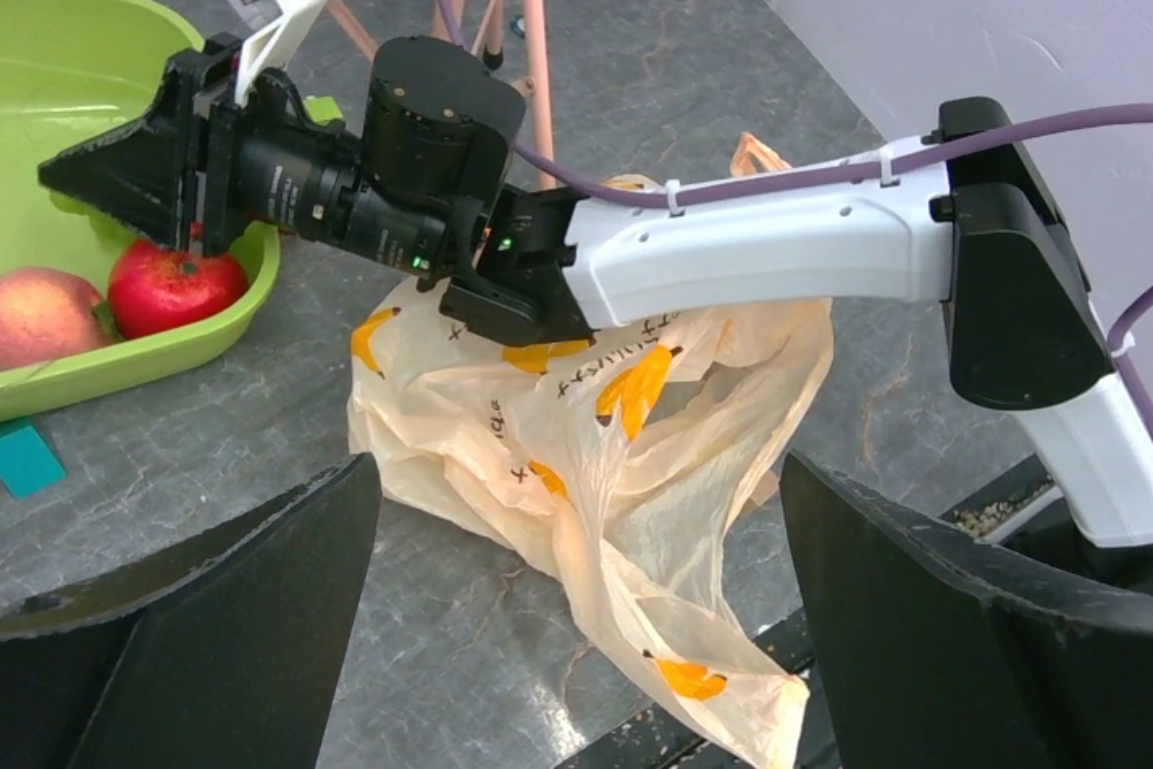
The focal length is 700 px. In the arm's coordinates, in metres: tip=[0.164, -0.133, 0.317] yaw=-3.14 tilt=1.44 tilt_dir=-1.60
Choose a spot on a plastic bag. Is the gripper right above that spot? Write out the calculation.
Plastic bag: at (590, 449)
Going straight down, the gripper lands at: (426, 689)
Gap right in the picture ≈ 0.061 m
Gap up in the picture ≈ 0.104 m
Picture right, in the arm's axes = (cos(yaw), sin(yaw)) = (cos(-3.14), sin(-3.14)) = (-1.000, -0.002)
Picture up, in the arm's axes = (-sin(yaw), cos(yaw)) = (0.002, -1.000)
Move = gap right * picture right + gap up * picture up = 0.061 * (-1.000, -0.002) + 0.104 * (0.002, -1.000) = (-0.061, -0.104) m
Target = tip + move = (0.164, -0.133) + (-0.061, -0.104) = (0.103, -0.237) m
Length of the move = sqrt((-0.061)^2 + (-0.104)^2) = 0.121 m
Lined up (within 0.02 m)? 0.121 >= 0.02, so no
